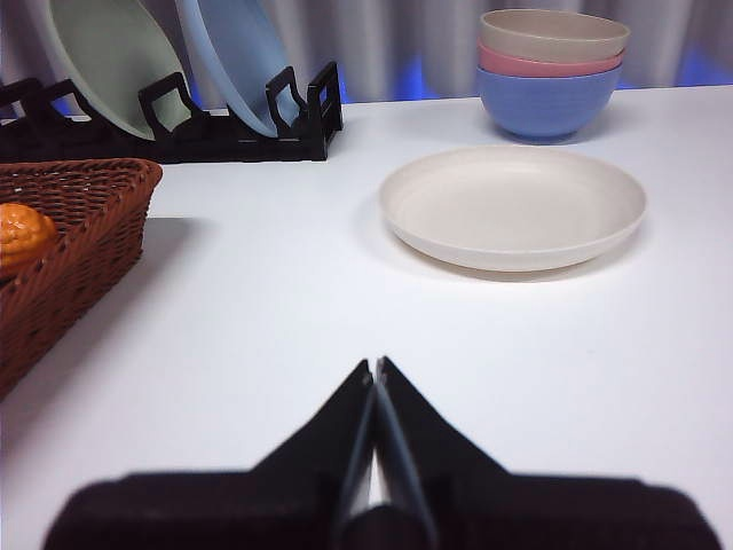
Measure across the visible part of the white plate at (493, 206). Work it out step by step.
Physical size ≈ 19.0 cm
Edges: (383, 208), (644, 208)
Size in pixels = 644 - 383 = 261 px
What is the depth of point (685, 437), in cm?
23.8
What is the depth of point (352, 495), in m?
0.09
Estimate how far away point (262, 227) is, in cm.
44.6
